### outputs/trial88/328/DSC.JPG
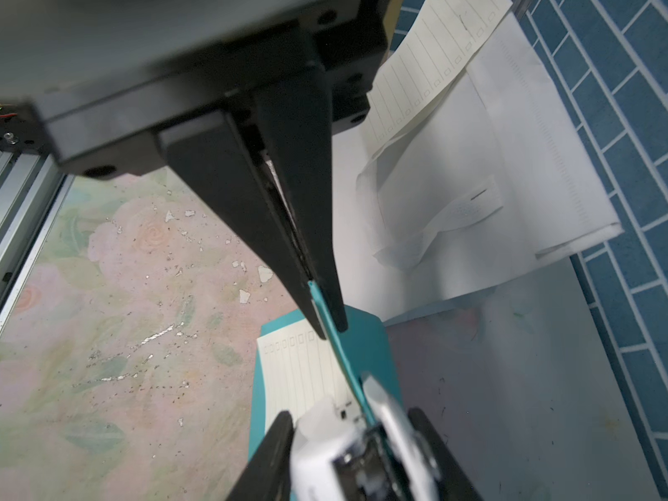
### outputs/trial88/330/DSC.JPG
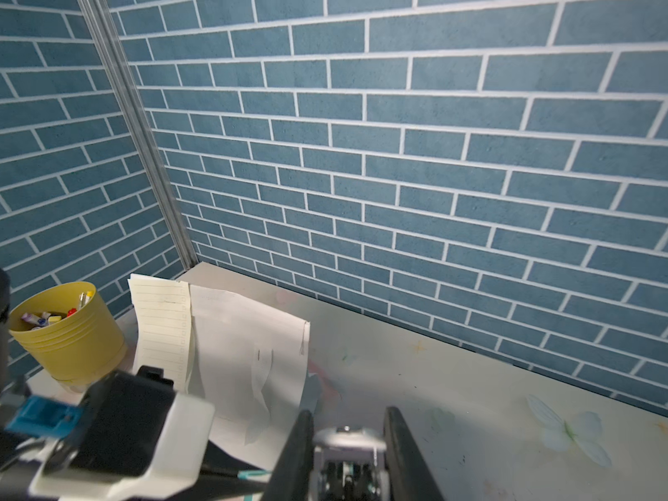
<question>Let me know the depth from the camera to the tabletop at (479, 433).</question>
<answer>Approx. 42.7 cm.</answer>
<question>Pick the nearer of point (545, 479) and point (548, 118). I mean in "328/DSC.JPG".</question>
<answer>Point (548, 118).</answer>
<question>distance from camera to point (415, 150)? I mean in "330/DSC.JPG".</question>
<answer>Approx. 44.1 cm.</answer>
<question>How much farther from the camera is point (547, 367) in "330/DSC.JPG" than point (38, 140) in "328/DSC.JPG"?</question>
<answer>12.3 cm.</answer>
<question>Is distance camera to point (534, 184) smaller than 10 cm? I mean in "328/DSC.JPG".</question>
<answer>No.</answer>
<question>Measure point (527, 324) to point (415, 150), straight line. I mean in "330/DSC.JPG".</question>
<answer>Approx. 34.6 cm.</answer>
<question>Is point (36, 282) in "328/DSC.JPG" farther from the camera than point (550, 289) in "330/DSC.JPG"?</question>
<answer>No.</answer>
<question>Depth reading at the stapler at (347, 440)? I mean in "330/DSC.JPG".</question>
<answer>Approx. 8.7 cm.</answer>
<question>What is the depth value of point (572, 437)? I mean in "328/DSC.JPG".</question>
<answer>Approx. 32.9 cm.</answer>
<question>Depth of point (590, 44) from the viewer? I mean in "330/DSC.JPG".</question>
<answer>Approx. 30.4 cm.</answer>
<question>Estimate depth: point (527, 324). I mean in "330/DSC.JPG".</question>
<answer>Approx. 48.6 cm.</answer>
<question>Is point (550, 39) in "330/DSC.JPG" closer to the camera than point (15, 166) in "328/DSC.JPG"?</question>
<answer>Yes.</answer>
